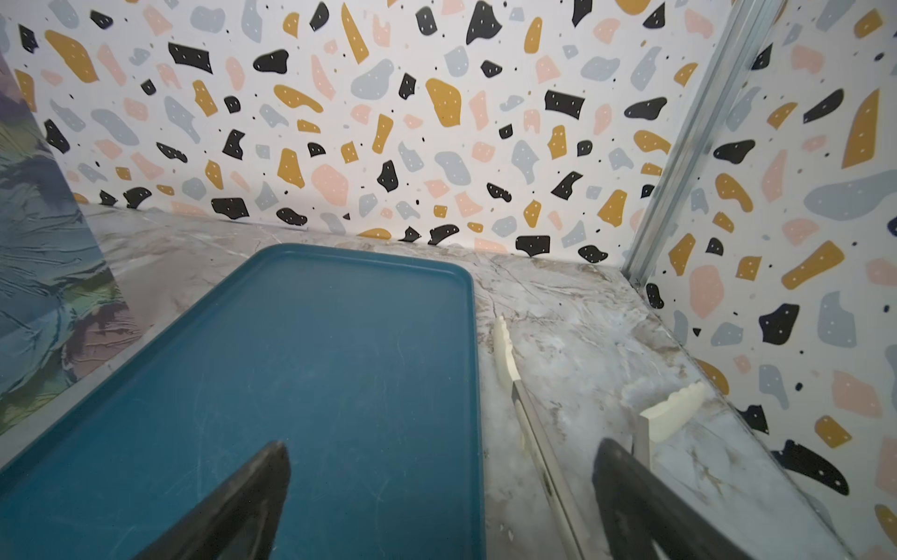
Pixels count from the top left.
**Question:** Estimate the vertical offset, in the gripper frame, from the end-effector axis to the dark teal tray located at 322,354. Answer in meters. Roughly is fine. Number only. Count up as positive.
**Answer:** -0.09

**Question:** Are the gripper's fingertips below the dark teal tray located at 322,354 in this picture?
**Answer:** yes

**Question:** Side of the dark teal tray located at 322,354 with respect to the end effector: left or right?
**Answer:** left

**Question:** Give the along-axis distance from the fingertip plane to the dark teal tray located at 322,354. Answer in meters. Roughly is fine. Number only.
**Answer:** 0.15

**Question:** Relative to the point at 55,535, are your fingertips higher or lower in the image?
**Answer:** higher

